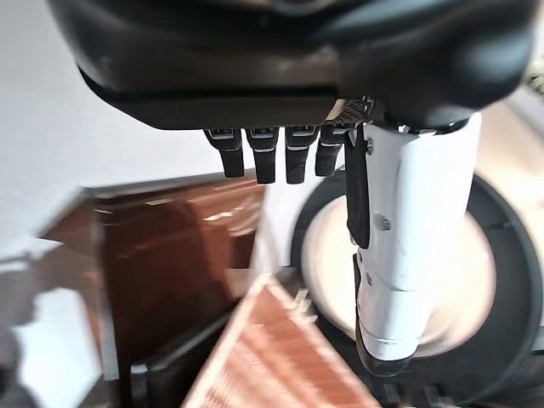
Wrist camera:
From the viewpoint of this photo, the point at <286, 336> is 39.8cm away.
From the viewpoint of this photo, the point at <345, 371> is 41.7cm away.
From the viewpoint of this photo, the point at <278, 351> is 41.8cm away.
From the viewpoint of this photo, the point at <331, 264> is 53.8cm away.
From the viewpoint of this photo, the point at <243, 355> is 37.1cm away.
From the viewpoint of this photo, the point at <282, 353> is 42.2cm away.
